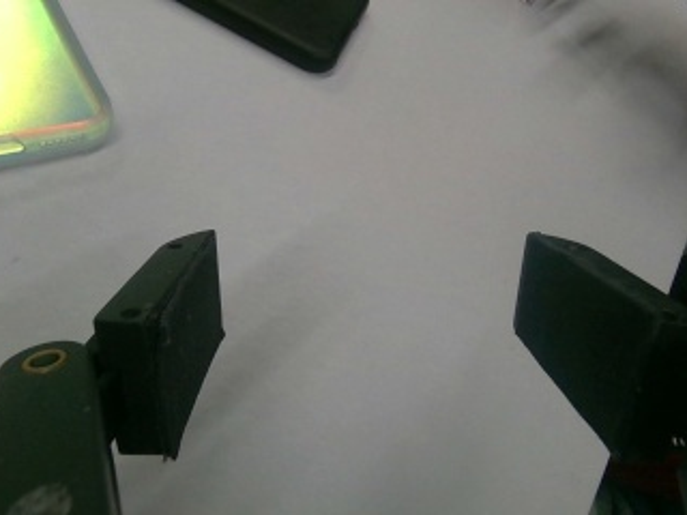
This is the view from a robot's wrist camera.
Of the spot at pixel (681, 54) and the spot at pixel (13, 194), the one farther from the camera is the spot at pixel (681, 54).
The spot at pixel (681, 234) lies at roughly 0.27 m from the camera.
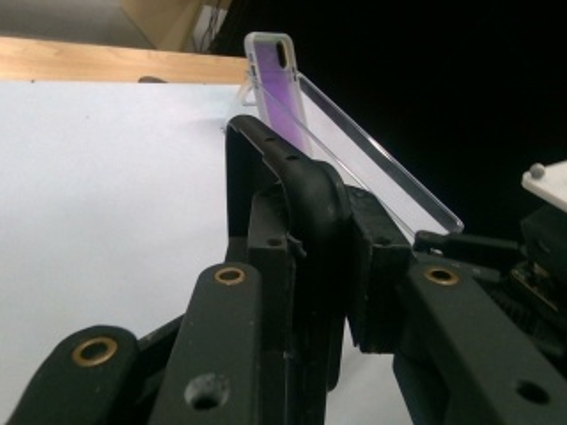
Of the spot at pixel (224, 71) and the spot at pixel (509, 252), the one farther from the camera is the spot at pixel (224, 71).
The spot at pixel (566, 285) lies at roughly 0.18 m from the camera.
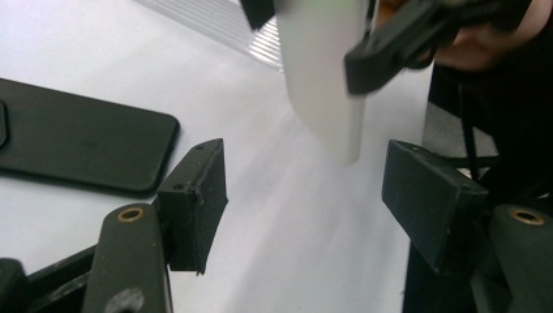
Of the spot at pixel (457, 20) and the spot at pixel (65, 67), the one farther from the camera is the spot at pixel (65, 67).
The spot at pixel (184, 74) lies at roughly 0.28 m from the camera.
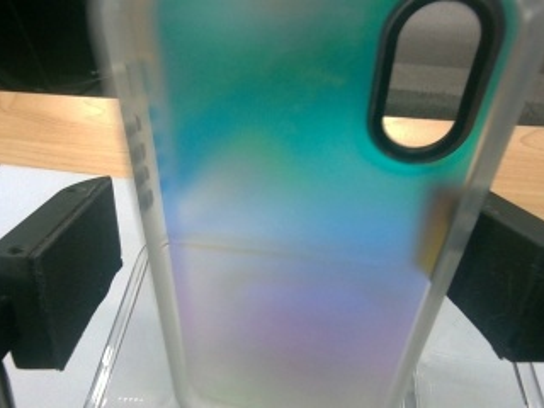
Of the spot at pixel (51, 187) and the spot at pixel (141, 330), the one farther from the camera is the spot at pixel (51, 187).
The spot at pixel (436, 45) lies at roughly 1.57 m from the camera.
